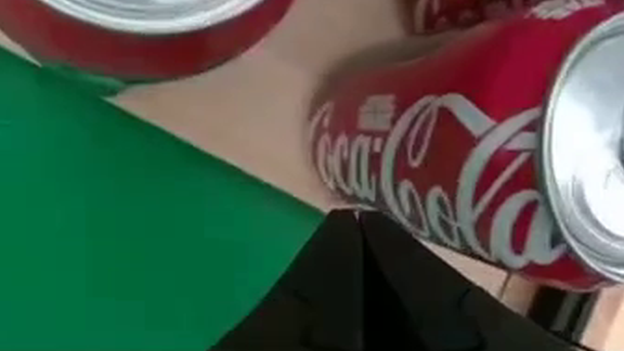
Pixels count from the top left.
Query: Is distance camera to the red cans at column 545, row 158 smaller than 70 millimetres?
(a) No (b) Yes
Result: (a) No
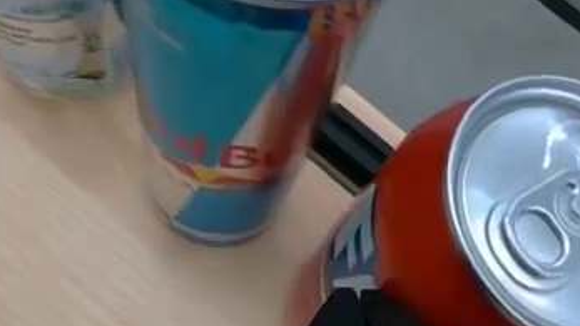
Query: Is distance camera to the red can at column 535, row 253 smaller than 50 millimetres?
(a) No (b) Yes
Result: (a) No
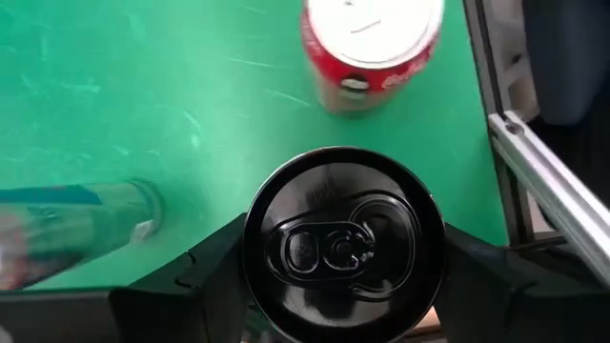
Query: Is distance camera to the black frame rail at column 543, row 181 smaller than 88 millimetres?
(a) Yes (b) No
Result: (b) No
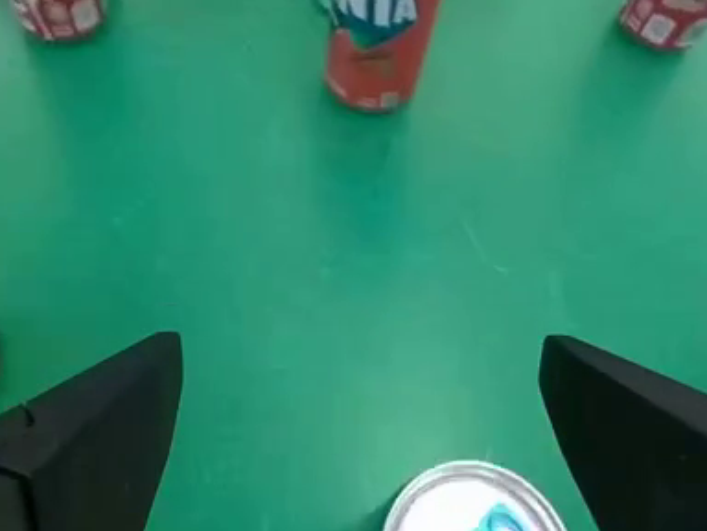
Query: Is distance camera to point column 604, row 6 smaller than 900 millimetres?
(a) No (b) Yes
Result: (b) Yes
